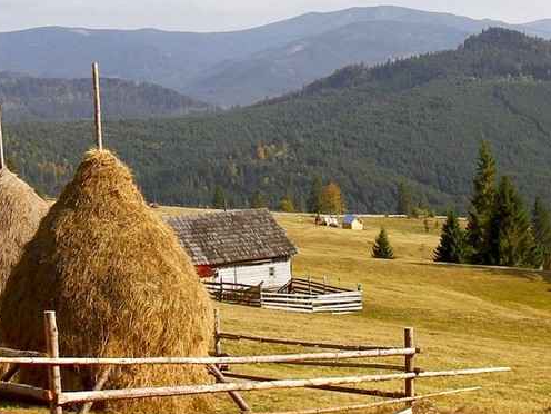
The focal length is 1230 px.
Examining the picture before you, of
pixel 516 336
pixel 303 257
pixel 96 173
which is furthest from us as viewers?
pixel 303 257

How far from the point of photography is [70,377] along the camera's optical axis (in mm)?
16223

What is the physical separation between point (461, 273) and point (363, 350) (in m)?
51.8

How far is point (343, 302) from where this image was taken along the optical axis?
150 feet

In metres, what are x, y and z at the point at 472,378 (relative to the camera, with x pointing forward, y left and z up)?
(22.45, -3.64, -3.16)

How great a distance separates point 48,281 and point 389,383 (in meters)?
6.63

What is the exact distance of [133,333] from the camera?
1595cm

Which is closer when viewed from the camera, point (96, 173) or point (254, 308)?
point (96, 173)

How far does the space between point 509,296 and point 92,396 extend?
51609mm

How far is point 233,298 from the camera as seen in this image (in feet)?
148

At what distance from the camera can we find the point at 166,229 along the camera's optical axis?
57.5 feet

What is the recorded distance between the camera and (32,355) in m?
16.3

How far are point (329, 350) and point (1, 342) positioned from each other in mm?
5648

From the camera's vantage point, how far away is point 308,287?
2006 inches

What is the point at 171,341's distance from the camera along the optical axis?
1624 cm

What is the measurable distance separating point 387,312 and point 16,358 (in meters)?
32.0

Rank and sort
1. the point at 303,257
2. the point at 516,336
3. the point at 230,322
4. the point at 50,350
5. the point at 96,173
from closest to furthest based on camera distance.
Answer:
the point at 50,350, the point at 96,173, the point at 230,322, the point at 516,336, the point at 303,257

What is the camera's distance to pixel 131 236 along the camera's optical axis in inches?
663

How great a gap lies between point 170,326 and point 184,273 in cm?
102

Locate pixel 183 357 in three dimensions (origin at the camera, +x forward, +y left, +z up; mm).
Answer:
(15792, 1169, -1935)

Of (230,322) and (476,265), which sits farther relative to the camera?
(476,265)

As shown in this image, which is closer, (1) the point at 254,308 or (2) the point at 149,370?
(2) the point at 149,370

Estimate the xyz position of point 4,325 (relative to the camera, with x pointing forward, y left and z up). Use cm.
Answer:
(1719, 375, -165)
